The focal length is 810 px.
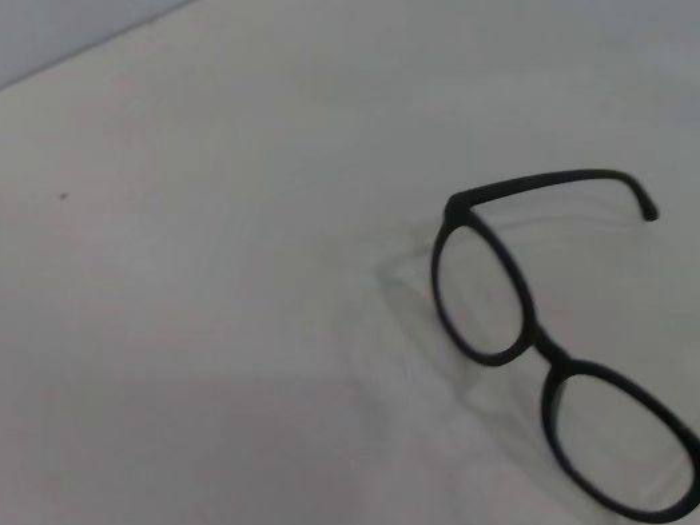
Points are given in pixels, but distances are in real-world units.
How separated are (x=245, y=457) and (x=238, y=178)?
0.14 m

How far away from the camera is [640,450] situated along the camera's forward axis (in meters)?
0.32

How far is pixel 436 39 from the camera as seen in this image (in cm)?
48.5

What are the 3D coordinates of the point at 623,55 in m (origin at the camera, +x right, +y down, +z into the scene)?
(0.172, -0.130, 0.519)

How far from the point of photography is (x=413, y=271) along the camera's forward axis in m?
0.35

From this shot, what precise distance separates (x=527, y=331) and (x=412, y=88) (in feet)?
0.66

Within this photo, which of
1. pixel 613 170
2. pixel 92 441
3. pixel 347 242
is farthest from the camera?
pixel 613 170

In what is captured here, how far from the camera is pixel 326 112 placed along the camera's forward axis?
41.5 cm

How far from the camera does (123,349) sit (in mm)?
296

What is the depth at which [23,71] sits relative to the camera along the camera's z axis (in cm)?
37.6

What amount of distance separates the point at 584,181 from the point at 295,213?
0.521ft

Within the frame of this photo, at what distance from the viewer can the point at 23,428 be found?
267 millimetres

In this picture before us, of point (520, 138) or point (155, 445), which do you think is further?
point (520, 138)

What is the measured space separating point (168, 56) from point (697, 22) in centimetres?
37.3

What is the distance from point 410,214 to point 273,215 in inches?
2.57

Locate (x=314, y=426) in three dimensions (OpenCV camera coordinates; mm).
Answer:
(-13, 59, 290)

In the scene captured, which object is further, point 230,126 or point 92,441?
point 230,126

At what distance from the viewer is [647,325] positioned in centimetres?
36.3

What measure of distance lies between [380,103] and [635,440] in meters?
0.21

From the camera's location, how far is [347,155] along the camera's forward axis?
397mm

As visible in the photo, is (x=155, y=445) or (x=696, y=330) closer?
(x=155, y=445)

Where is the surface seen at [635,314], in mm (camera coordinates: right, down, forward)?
(127, 23, 365)

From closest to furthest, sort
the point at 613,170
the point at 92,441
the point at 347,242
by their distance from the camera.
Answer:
the point at 92,441
the point at 347,242
the point at 613,170
